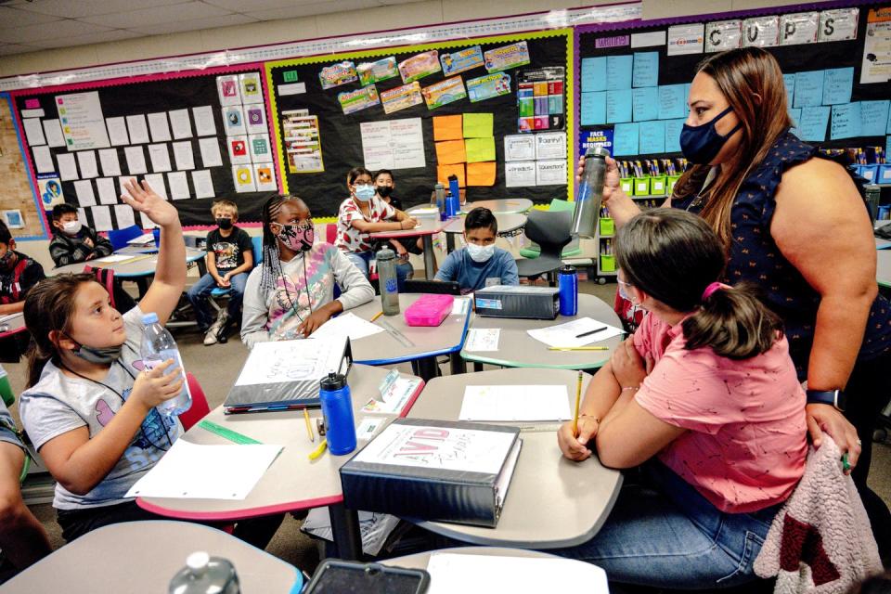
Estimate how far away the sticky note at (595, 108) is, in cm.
509.0
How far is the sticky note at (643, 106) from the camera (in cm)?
500.0
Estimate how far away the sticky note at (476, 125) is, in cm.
537.1
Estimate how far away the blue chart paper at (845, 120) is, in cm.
475.8
